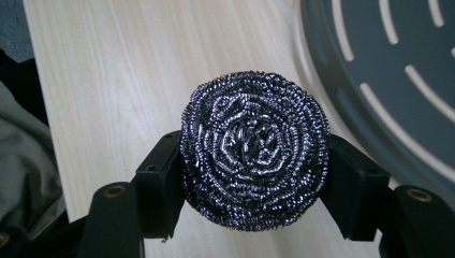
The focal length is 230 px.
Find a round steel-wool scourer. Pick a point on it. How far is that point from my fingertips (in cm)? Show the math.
Where the fingertips would meet: at (245, 146), depth ≈ 11.2 cm
Round steel-wool scourer: at (254, 126), depth ≈ 7.0 cm
Forward = object depth - fingertip depth = 7.0 - 11.2 = -4.2 cm
Right of the fingertips ≈ -0.1 cm
Down from the fingertips ≈ -0.9 cm
Total distance = √(forward² + right² + down²) = √((-4.2)² + (-0.1)² + (-0.9)²) = 4.3 cm
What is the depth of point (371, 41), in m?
0.194
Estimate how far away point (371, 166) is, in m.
0.069
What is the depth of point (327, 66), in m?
0.190
